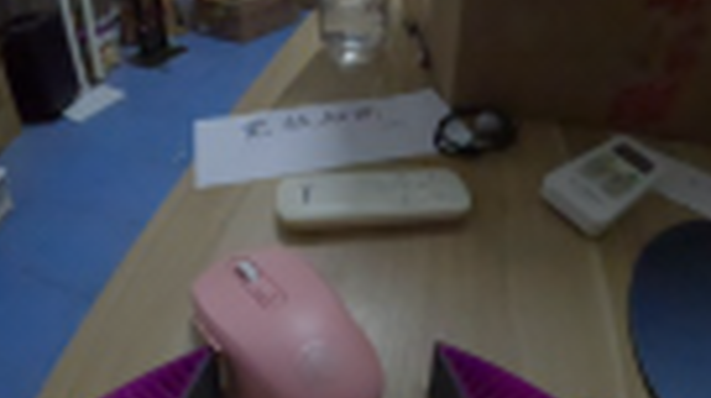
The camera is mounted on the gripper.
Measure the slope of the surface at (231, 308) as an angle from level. approximately 12°
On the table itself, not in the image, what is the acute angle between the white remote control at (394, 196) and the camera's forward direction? approximately 82°
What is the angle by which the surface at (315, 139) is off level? approximately 0°
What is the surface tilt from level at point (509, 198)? approximately 0°
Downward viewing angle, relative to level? approximately 40°
